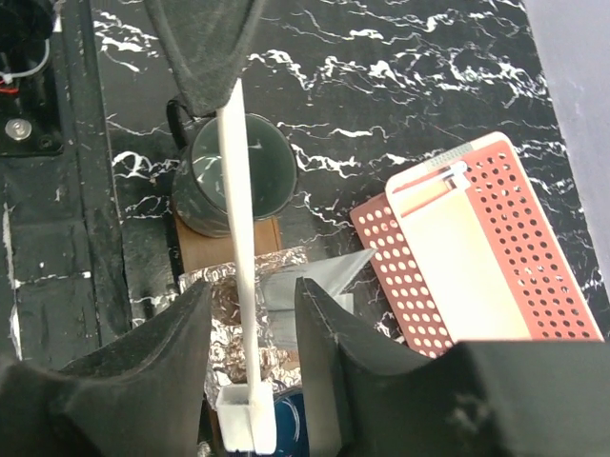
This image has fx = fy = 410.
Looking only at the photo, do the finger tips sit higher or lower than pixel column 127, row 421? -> In the photo, the finger tips appear higher than pixel column 127, row 421.
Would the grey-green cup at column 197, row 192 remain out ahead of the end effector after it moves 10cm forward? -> Yes
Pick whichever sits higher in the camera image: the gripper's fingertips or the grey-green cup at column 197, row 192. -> In the camera image, the grey-green cup at column 197, row 192 appears higher than the gripper's fingertips.
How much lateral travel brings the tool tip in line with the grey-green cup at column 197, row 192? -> 3.5cm to the left, roughly.
